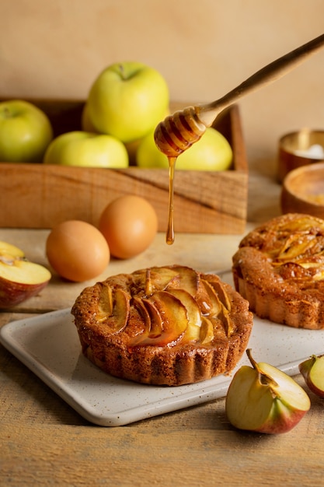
**Question:** I'd like the distance from the camera to the apple tart near (163, 326). Measure in cm.
**Answer:** It's roughly 76.6 cm from the lens.

**Question:** how much further back is the brown egg near (128, 225) compared to the dripping honey near (171, 201)
Measure in cm.
**Answer:** Roughly 12.7 cm farther from the camera.

**Question:** So how far away from us is the green apple near (191, 157) in this picture? Measure in cm.
**Answer:** The camera is 100.8 cm from the green apple near (191, 157).

**Question:** Looking at this photo, what's the depth of the halved apple near (265, 399)? Measure in cm.
**Answer:** 71.3 cm, roughly.

**Question:** From the camera, how far is the caramelized apple slice near (165, 319)? Measure in cm.
**Answer:** Around 77.0 cm.

**Question:** delta depth the point at (145, 95) vs the point at (318, 255)? Measure in cm.
**Answer:** I'd say 15.9 cm.

**Question:** Which has the lower depth value, the point at (192, 126) or the point at (316, 78)?
**Answer:** The point at (192, 126), by the look of it.

**Question:** How far apart are the halved apple near (265, 399) and the brown egg near (128, 225) in real space, point to point? Measure in cm.
**Answer:** Approximately 26.1 cm.

